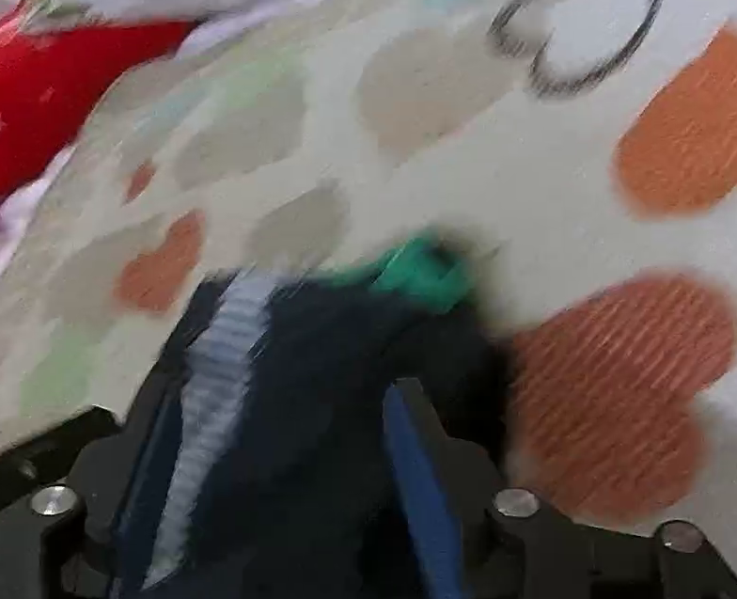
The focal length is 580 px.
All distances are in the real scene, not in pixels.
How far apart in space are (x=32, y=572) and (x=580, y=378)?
17.6cm

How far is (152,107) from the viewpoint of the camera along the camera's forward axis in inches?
21.29

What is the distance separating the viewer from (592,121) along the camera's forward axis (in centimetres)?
24.6

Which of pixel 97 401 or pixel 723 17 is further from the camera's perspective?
pixel 97 401

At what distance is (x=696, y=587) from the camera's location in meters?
0.065

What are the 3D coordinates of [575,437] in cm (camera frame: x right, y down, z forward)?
(7.0, 4.7, 18.1)

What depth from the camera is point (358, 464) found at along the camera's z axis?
0.161 meters

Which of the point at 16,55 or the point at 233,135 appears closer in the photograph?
the point at 233,135

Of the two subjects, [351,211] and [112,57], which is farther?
[112,57]

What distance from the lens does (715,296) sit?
0.175 meters

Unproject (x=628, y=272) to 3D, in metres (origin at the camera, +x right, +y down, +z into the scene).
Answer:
(0.098, -0.008, 0.201)

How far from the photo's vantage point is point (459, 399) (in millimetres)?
175

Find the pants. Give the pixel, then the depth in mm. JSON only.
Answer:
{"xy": [317, 438], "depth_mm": 170}

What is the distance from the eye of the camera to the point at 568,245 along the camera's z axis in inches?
8.73

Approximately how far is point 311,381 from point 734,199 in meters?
0.169

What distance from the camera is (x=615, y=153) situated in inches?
9.06

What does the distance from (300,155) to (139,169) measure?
201mm

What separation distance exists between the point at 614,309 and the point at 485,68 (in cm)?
17.6
